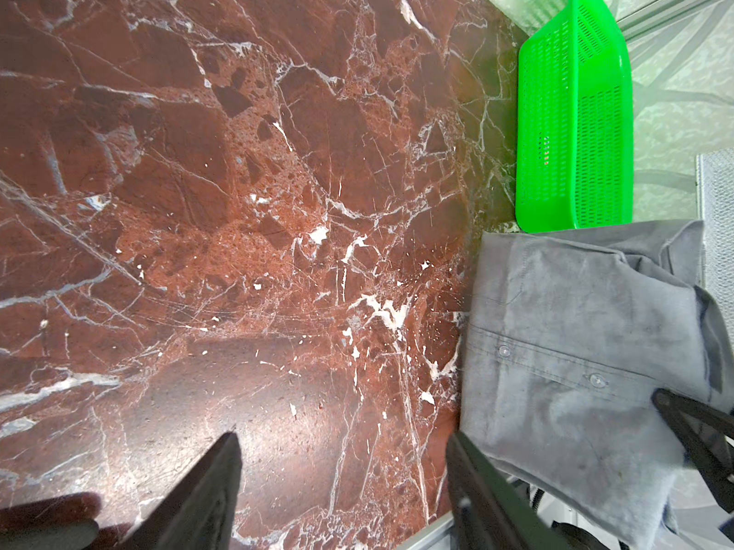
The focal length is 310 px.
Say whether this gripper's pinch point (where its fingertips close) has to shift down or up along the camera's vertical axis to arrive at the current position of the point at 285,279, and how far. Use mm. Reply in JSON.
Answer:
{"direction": "up", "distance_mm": 47}

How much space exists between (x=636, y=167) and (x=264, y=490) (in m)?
0.78

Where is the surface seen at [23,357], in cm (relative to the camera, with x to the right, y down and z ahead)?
(-21.1, 4.7, 17.3)

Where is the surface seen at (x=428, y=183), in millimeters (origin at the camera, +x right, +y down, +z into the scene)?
(77, -111, 407)

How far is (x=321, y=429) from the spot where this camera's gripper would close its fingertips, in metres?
0.23

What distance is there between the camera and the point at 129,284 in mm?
206

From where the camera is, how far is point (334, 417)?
1.028ft

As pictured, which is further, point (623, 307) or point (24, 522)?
point (623, 307)

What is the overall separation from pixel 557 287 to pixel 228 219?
0.34 metres

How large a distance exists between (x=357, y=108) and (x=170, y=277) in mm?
247

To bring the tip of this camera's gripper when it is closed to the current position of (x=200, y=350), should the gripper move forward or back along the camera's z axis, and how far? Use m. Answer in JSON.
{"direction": "forward", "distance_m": 0.142}

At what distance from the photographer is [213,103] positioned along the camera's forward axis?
0.24 meters

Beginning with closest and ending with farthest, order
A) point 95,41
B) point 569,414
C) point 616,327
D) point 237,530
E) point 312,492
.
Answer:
point 95,41, point 237,530, point 312,492, point 616,327, point 569,414

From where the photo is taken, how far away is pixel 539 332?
369 millimetres

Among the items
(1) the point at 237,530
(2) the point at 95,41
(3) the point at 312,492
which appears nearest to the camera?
(2) the point at 95,41

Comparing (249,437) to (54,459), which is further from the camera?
(249,437)

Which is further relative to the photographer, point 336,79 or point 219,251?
point 336,79

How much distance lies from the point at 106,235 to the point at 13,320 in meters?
0.07

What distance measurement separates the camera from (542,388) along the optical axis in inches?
14.35

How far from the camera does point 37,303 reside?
0.580 ft

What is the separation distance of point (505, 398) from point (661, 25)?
0.68 metres

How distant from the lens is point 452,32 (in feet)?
1.45

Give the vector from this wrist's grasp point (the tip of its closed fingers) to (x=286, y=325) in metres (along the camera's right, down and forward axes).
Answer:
(-0.067, -0.007, 0.188)

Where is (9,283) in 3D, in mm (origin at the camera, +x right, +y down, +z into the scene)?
(-215, 5, 169)

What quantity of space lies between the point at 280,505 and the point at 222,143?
302 mm

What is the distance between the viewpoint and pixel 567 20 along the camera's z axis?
467 mm

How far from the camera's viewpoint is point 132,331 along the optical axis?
0.21m
